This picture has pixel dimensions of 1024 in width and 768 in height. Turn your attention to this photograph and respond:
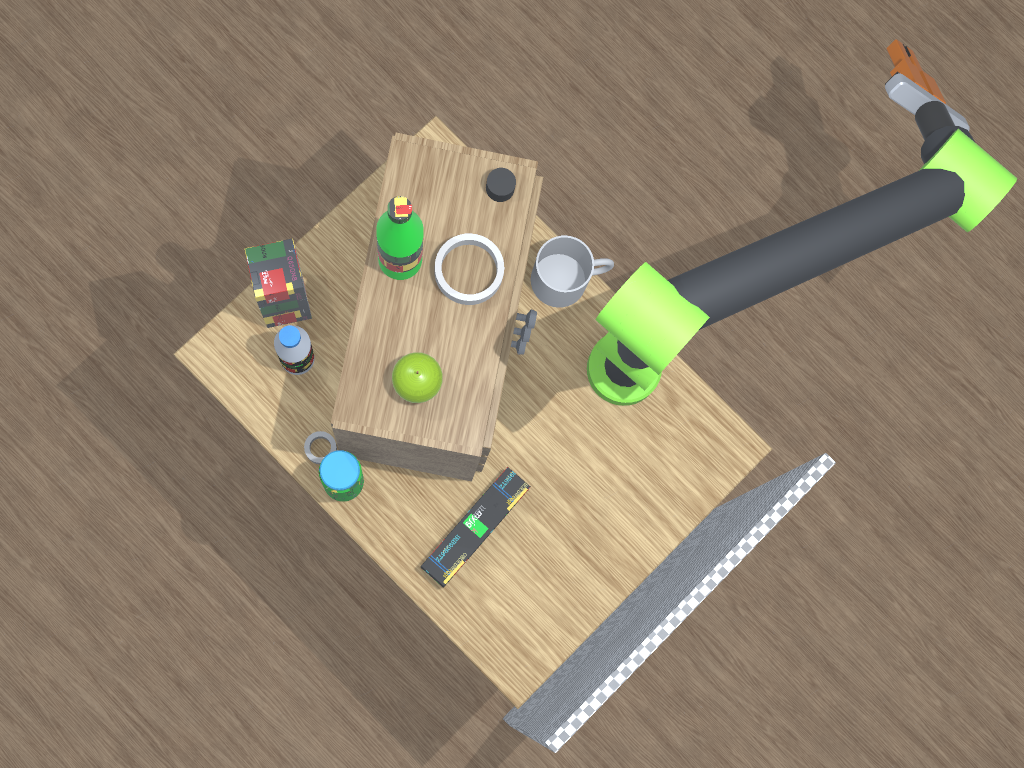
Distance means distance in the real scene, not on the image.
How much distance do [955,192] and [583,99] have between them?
1.51m

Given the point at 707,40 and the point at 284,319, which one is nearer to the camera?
the point at 284,319

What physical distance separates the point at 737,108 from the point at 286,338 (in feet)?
4.79

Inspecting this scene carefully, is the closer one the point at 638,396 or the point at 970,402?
the point at 638,396

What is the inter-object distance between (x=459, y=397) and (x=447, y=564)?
31.5cm

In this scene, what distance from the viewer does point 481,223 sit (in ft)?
6.73

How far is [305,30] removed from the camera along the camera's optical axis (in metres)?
3.18

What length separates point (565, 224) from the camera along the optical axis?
314.2 cm

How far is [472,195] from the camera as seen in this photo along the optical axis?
2.06 metres

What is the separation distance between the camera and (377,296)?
6.631ft

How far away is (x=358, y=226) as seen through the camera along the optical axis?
2.32 m

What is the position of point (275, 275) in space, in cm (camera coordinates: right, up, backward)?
(-33.2, 15.2, -209.8)

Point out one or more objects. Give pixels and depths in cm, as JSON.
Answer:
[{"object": "bottle", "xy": [294, 349], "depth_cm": 214.2}]

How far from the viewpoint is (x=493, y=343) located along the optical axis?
202.1 centimetres

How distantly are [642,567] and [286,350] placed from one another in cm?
62.3

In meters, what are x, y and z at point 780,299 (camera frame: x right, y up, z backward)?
(0.565, 0.178, -3.145)

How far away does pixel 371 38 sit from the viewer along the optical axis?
3187mm

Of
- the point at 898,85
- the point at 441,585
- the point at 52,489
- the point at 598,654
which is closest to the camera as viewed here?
the point at 898,85
